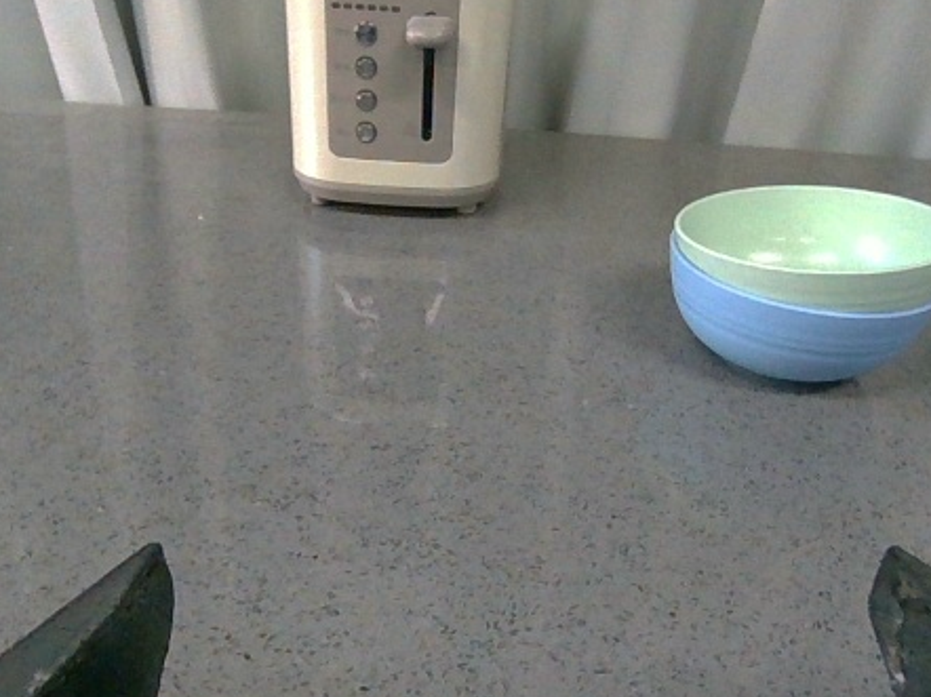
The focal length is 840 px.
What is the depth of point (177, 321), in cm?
46.4
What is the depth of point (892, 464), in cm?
37.1
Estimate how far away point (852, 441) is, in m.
0.385
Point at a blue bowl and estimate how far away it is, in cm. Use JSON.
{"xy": [765, 335], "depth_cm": 39.3}
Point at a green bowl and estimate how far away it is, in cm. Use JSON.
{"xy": [830, 249], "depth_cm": 46.2}
